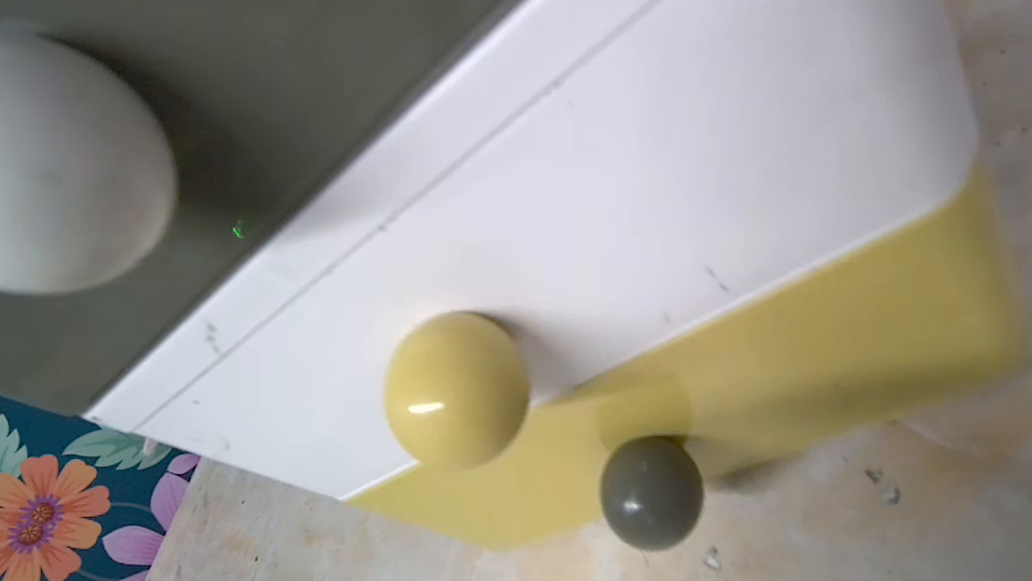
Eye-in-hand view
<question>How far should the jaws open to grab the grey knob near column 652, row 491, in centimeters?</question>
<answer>2.7</answer>
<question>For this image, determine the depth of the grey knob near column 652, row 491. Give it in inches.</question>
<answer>6.1</answer>
